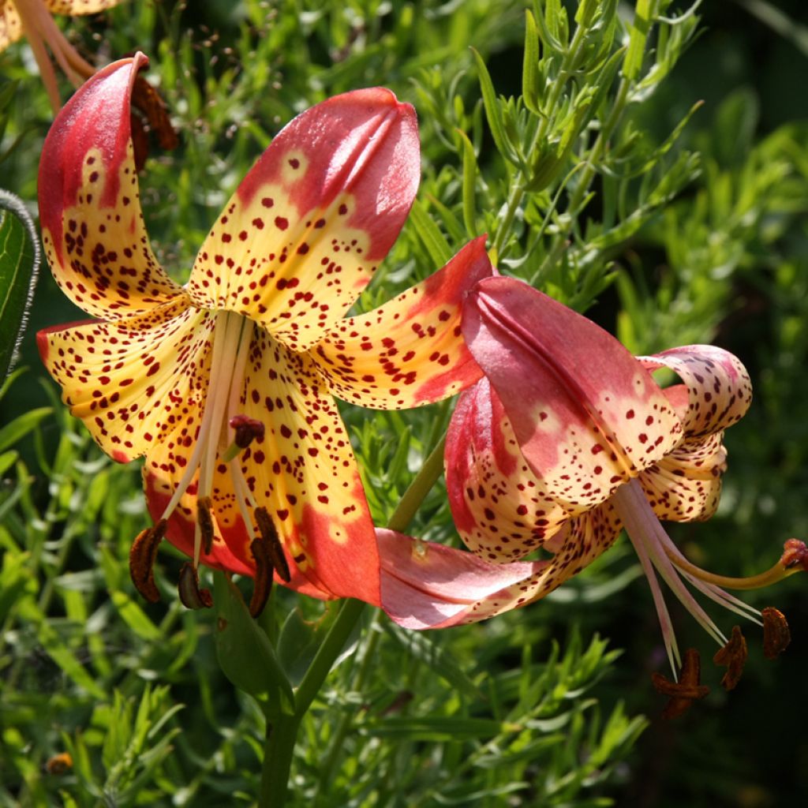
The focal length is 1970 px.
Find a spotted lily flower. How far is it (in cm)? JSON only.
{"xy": [248, 333], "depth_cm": 43.5}
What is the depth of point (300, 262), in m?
0.40
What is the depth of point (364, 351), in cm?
40.8
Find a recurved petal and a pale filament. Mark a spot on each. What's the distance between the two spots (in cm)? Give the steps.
Recurved petal: at (308, 473), depth: about 42.8 cm
Pale filament: at (214, 415), depth: about 42.2 cm
Offset across the image: about 2.4 cm
Depth offset = 42.8 - 42.2 = 0.6 cm
Total distance = sqrt(offset across the image^2 + depth offset^2) = sqrt(2.4^2 + 0.6^2) = 2.5 cm
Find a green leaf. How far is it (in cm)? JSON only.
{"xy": [247, 648], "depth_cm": 40.2}
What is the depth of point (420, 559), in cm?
41.9
